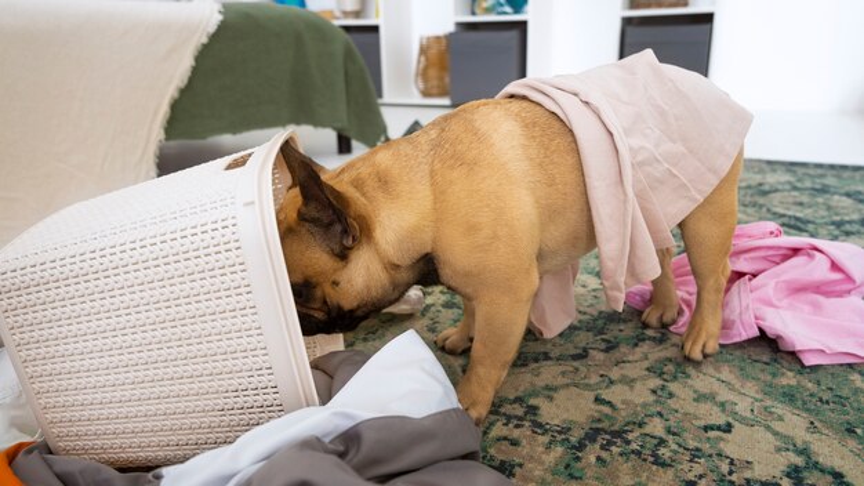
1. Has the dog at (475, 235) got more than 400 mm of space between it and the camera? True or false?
True
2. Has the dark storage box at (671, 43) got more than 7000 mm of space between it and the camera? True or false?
False
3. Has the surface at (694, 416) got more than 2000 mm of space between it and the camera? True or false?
False
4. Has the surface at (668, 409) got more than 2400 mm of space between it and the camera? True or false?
False
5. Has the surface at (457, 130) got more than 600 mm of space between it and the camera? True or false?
True
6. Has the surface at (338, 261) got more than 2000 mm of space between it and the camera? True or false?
False
